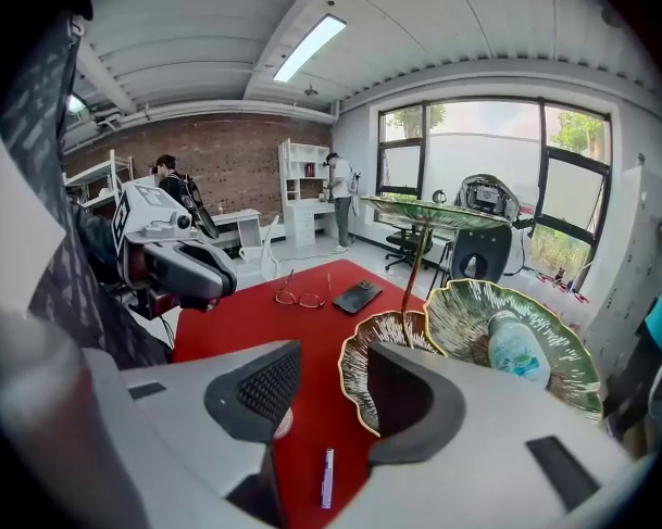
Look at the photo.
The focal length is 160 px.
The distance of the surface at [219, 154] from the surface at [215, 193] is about 70 centimeters.
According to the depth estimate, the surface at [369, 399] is 19 centimeters from the camera.
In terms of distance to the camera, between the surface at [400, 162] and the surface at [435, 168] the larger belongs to the surface at [400, 162].
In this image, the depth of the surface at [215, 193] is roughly 249 centimeters.
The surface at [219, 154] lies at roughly 225 centimeters from the camera.
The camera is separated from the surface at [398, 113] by 220 centimeters.
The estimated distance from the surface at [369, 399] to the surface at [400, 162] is 337 centimeters.
